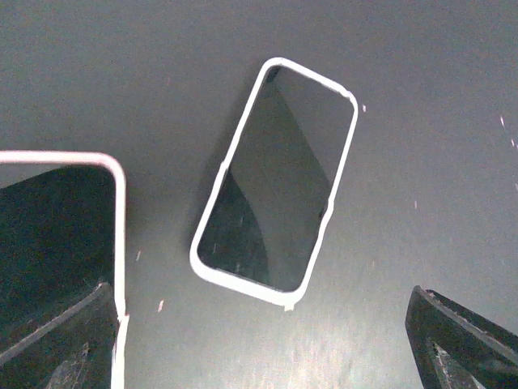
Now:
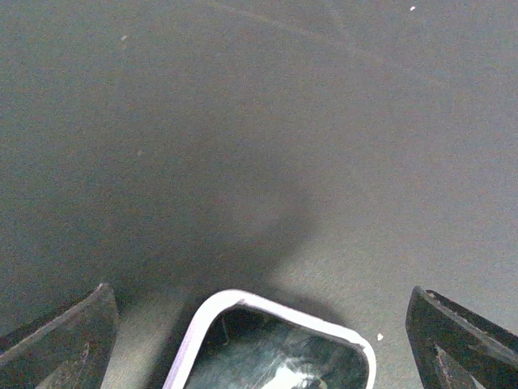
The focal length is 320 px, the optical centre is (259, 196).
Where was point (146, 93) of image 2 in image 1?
out of view
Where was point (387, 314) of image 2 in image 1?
[368, 100]
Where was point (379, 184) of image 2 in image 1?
[355, 32]
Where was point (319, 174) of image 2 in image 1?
[318, 25]
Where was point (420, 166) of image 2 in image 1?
[381, 24]
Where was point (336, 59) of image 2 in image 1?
out of view
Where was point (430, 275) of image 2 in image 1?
[395, 84]
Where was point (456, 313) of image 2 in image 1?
on the gripper
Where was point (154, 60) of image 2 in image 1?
out of view
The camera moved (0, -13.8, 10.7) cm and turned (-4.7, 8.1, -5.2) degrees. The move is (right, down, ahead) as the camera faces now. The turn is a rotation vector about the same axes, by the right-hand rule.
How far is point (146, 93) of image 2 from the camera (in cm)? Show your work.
In image 1: out of view, so can't triangulate
Depth ~ 10.2 cm
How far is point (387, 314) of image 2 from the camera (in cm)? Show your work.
In image 1: (368, 100)
Lens distortion: small
Without the rotation = (368, 100) rotated by (4.7, -8.1, 5.2) degrees = (331, 83)
Disparity in y = 83 - 314 = -231 px
Pixels from centre = 83 - 196 = -113 px
Depth = (focal length * move down - pixels from centre * move ahead) / disparity = (320 * (-13.8) - (-113) * 10.7) / (-231) = (-4416 - (-1209.1)) / (-231) = -3206.9 / (-231) = 13.9 cm
